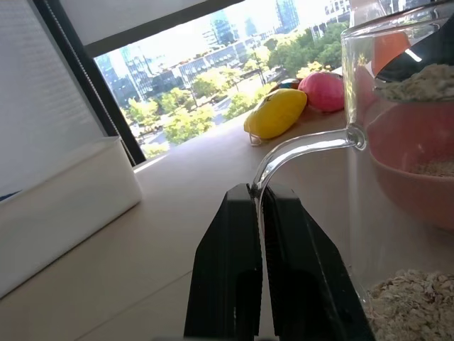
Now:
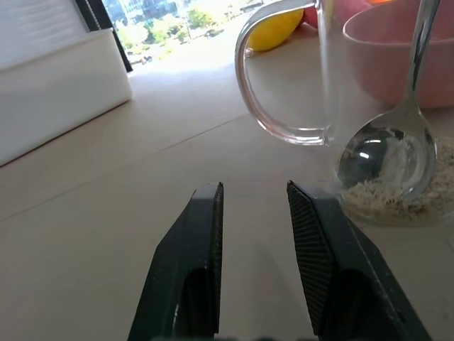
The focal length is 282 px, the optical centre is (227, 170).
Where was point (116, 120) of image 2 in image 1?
[127, 227]
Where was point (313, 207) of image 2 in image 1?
on the gripper
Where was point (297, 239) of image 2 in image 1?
on the gripper
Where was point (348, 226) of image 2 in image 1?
on the gripper
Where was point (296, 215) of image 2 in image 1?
on the gripper
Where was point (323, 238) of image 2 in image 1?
on the gripper
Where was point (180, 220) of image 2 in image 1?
on the gripper
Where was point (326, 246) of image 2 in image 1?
on the gripper
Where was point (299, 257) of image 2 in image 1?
on the gripper
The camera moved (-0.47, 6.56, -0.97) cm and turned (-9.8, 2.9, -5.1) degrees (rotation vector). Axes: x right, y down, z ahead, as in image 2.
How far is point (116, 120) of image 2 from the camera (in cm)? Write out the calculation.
In image 1: (127, 227)
Lens distortion: small
Corrected for the turn = (127, 227) rotated by (9.8, -2.9, 5.1) degrees = (110, 169)
Disparity in y = 169 - 120 = 49 px
Pixels from centre = 169 - 170 = -1 px
Depth = (focal length * move down - pixels from centre * move ahead) / disparity = (282 * 6.56 - (-1) * (-0.97)) / 49 = (1849.92 - 0.97) / 49 = 1848.95 / 49 = 37.7 cm
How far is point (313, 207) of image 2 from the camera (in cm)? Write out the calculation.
In image 1: it moves with the camera, so can't triangulate
Estimated depth ≈ 7.6 cm
